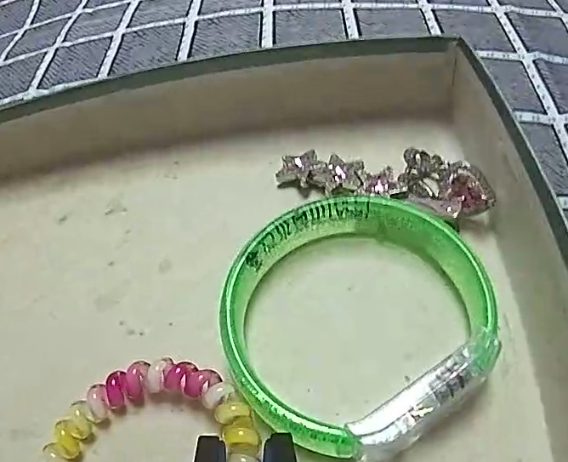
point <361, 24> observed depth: 0.235 m
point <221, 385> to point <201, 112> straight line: 0.098 m
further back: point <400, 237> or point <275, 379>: Point <400, 237>
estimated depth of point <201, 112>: 0.182 m
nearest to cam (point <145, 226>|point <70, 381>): Point <70, 381>
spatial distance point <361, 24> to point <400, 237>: 0.128 m
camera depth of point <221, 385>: 0.130 m
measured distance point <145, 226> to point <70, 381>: 0.057 m
